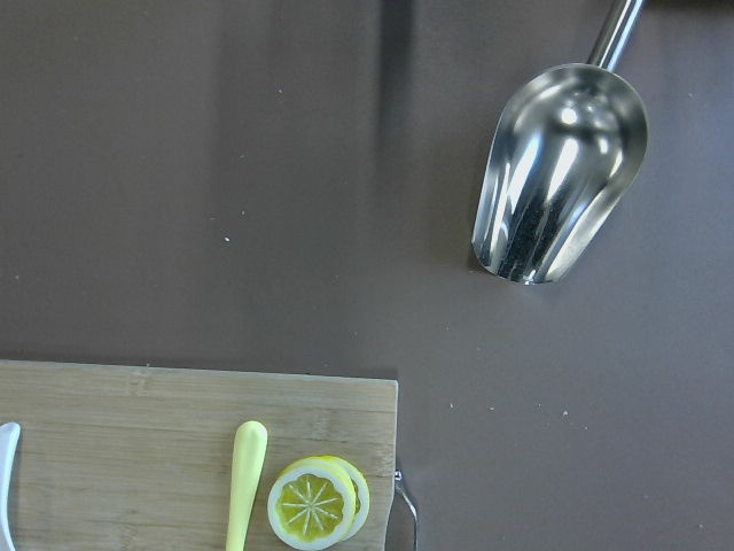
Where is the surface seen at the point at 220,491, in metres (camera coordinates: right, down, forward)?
(-0.105, 0.155, 0.376)

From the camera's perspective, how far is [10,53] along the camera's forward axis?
1.368ft

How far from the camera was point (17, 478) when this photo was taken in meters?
0.383

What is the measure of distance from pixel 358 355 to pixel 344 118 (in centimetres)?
17.8

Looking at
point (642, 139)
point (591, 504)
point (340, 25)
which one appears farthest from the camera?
point (340, 25)

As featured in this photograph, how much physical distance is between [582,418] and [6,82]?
0.509 meters

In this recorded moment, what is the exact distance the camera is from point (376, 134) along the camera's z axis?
39.8cm

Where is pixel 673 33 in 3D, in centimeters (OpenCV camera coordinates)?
(22.5, -17.7, 38.9)

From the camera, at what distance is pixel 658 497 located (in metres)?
0.375

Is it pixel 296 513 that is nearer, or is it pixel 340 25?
pixel 296 513

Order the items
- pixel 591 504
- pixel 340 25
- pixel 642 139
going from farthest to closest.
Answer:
pixel 340 25 > pixel 591 504 > pixel 642 139

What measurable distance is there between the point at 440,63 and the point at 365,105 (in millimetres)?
64

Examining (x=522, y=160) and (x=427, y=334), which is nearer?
(x=522, y=160)

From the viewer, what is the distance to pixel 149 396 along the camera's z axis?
382mm

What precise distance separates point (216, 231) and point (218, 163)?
52 millimetres

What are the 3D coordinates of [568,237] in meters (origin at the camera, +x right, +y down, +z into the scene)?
(0.137, -0.025, 0.365)

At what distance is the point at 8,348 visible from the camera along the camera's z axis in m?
0.406

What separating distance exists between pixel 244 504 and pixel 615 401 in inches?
10.69

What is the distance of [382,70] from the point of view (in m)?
0.400

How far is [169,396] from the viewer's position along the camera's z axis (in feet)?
1.251

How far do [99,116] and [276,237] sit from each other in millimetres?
169

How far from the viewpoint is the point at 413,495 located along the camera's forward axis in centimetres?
38.4

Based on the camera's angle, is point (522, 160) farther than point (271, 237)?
No
